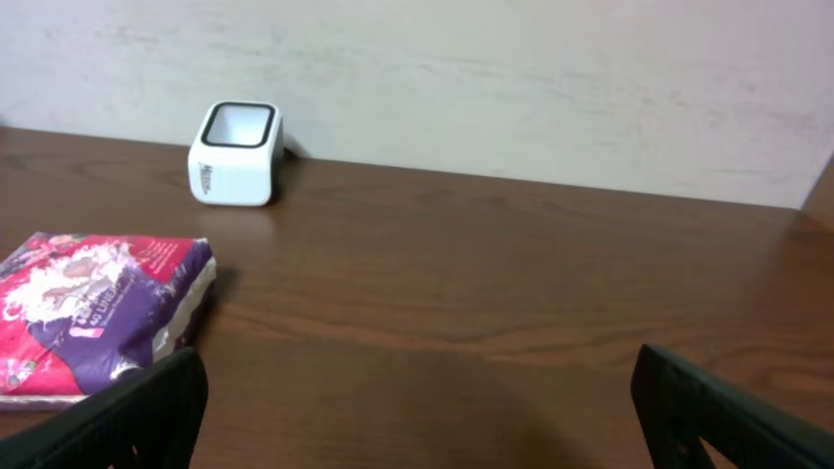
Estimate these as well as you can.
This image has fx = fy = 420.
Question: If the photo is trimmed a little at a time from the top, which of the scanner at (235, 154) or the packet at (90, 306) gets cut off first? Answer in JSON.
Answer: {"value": "the scanner"}

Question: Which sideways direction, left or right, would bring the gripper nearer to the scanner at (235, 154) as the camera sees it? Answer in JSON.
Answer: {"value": "left"}

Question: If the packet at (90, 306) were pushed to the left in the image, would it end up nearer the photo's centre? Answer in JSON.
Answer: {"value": "no"}

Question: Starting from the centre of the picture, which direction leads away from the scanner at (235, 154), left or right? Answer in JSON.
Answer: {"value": "right"}

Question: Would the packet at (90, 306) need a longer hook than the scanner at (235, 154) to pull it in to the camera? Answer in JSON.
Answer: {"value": "no"}

